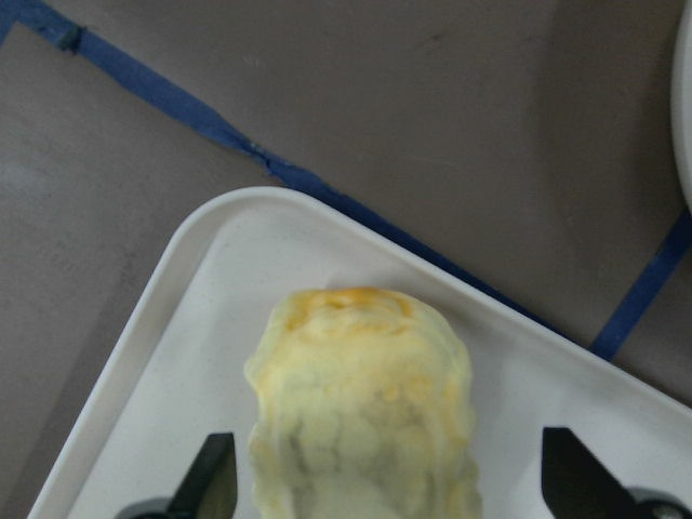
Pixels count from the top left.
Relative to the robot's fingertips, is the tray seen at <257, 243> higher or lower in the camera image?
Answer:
In the camera image, the tray seen at <257, 243> appears higher than the robot's fingertips.
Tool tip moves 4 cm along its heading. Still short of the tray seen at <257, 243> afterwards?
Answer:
no
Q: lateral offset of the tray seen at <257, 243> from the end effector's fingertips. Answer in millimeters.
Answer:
Maybe 43 mm left.
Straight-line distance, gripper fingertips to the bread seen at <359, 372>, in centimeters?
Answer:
I estimate 3.4 cm.
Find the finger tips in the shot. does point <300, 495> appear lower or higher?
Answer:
In the shot, point <300, 495> appears lower than the finger tips.
